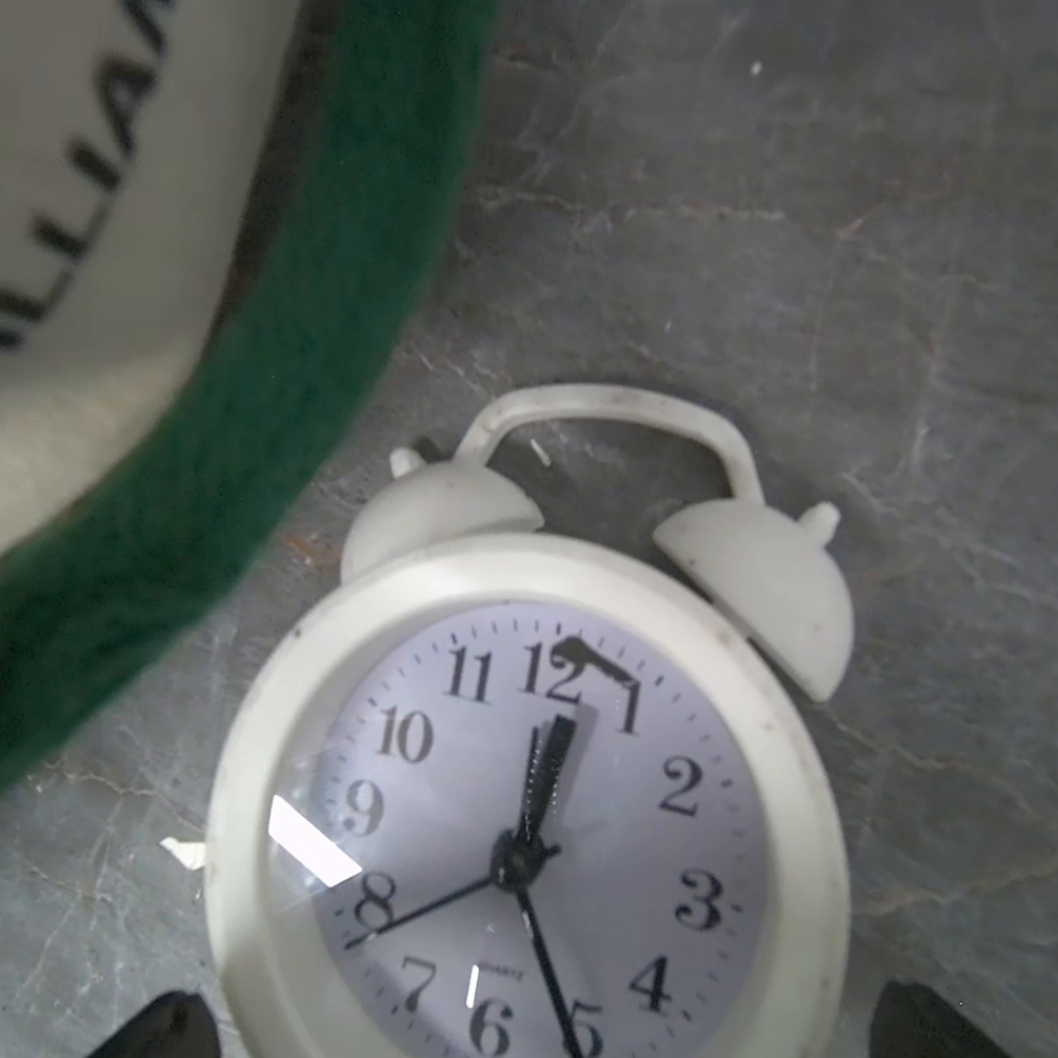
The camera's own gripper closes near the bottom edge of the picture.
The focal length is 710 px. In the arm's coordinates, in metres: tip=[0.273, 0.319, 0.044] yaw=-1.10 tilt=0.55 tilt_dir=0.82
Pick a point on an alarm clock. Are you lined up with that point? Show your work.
Alarm clock: at (532, 889)
Going straight down, the gripper lands at: (548, 1020)
Offset right in the picture ≈ -0.003 m
Offset up in the picture ≈ 0.017 m
Picture right, in the arm's axes = (cos(yaw), sin(yaw)) = (cos(-1.10), sin(-1.10)) = (0.454, -0.891)
Picture up, in the arm's axes = (-sin(yaw), cos(yaw)) = (0.891, 0.454)
Move = offset right * picture right + offset up * picture up = -0.003 * (0.454, -0.891) + 0.017 * (0.891, 0.454) = (0.014, 0.010) m
New position = tip + move = (0.273, 0.319) + (0.014, 0.010) = (0.287, 0.329) m
Distance to move = sqrt(0.014^2 + 0.010^2) = 0.017 m
Lined up (within 0.02 m)? 0.017 < 0.02, so yes
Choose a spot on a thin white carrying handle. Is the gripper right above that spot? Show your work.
Thin white carrying handle: at (574, 401)
Going straight down, the gripper lands at: (548, 1020)
Offset right in the picture ≈ -0.002 m
Offset up in the picture ≈ 0.089 m
Picture right, in the arm's axes = (cos(yaw), sin(yaw)) = (cos(-1.10), sin(-1.10)) = (0.454, -0.891)
Picture up, in the arm's axes = (-sin(yaw), cos(yaw)) = (0.891, 0.454)
Move = offset right * picture right + offset up * picture up = -0.002 * (0.454, -0.891) + 0.089 * (0.891, 0.454) = (0.078, 0.042) m
New position = tip + move = (0.273, 0.319) + (0.078, 0.042) = (0.351, 0.361) m
Distance to move = sqrt(0.078^2 + 0.042^2) = 0.089 m
Lined up (within 0.02 m)? 0.089 >= 0.02, so no
